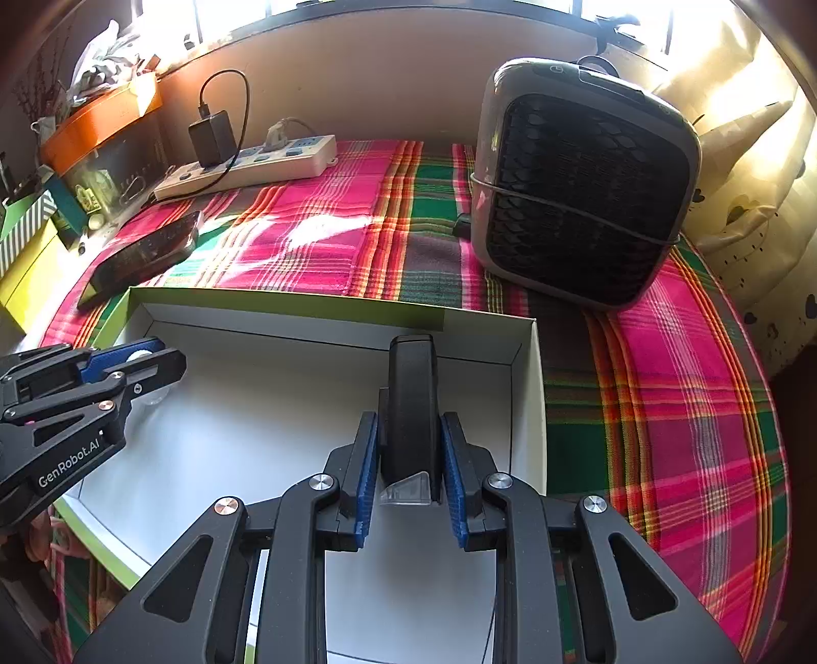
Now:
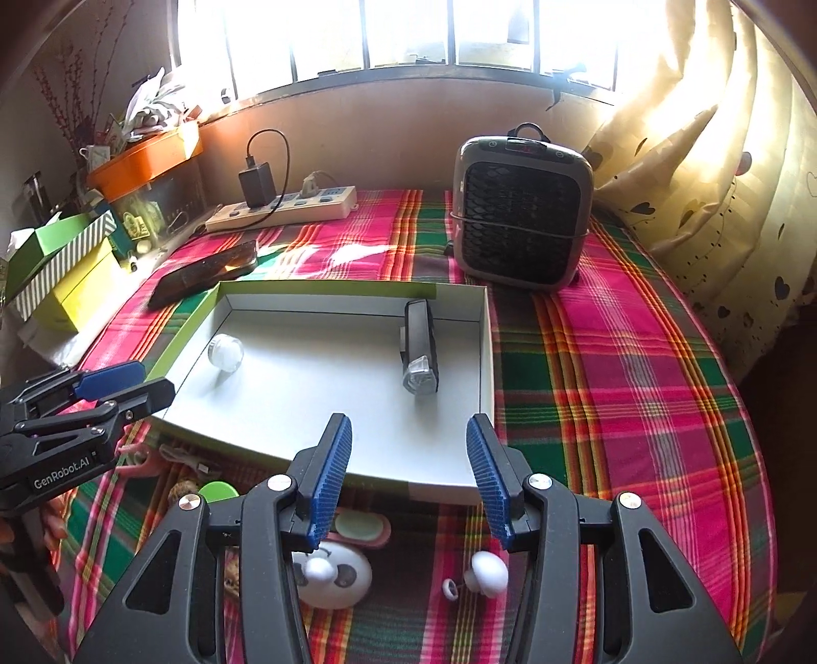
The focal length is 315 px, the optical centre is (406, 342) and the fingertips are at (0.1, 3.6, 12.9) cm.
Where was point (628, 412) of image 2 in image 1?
[692, 512]
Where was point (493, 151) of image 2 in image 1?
[556, 79]
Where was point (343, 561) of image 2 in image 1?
out of view
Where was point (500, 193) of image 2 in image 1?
[561, 151]
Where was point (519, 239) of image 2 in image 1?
[581, 230]
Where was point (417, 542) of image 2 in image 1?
out of view
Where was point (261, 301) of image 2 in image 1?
[187, 314]
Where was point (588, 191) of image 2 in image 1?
[695, 172]
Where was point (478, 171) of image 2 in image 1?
[528, 109]
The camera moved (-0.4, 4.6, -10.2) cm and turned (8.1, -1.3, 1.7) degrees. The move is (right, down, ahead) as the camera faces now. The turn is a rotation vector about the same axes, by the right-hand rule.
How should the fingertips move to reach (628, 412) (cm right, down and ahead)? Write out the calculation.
Same point in image 1: (692, 512)
Lens distortion: too large to triangulate
Depth ≈ 17.9 cm
Right of the camera ≈ 15.8 cm
Down from the camera ≈ 5.0 cm
Offset = (right, down, depth) - fingertips = (15.8, 5.0, 17.9) - (0.1, 3.6, 12.9) = (15.7, 1.4, 5.0) cm
Between the fingers? no
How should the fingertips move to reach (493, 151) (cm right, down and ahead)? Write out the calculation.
Same point in image 1: (556, 79)
Lens distortion: too large to triangulate
Depth ≈ 20.2 cm
Right of the camera ≈ 6.6 cm
Down from the camera ≈ -14.6 cm
Offset = (right, down, depth) - fingertips = (6.6, -14.6, 20.2) - (0.1, 3.6, 12.9) = (6.5, -18.2, 7.3) cm
Between the fingers? no
